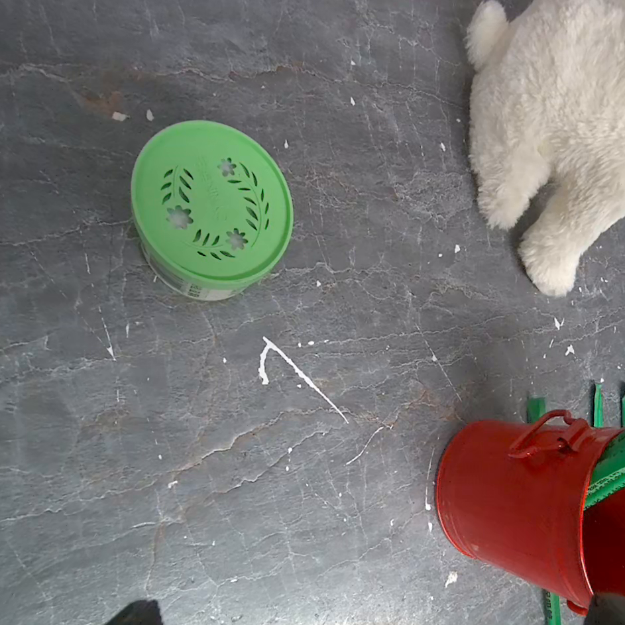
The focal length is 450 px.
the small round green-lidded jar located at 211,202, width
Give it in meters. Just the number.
0.067
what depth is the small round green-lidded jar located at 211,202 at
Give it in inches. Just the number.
7.6
